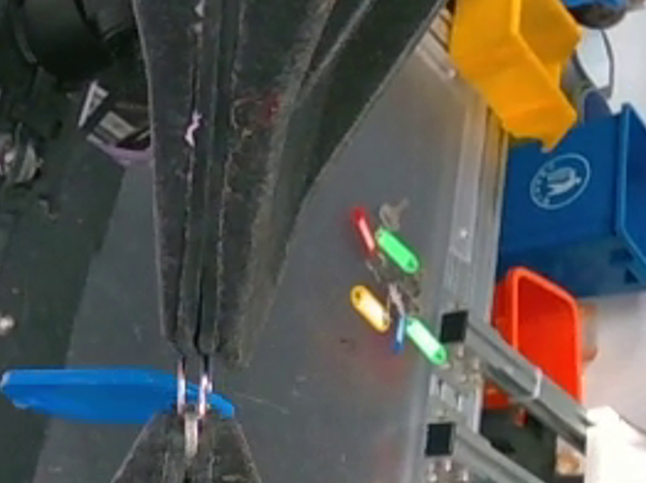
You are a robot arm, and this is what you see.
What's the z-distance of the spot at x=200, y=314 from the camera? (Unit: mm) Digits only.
131
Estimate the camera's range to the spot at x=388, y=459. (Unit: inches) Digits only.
31.7
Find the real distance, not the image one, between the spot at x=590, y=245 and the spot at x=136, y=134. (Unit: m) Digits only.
1.863
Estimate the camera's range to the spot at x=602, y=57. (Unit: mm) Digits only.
2988
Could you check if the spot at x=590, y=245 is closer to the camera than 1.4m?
No
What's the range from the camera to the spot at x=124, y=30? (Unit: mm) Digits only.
501
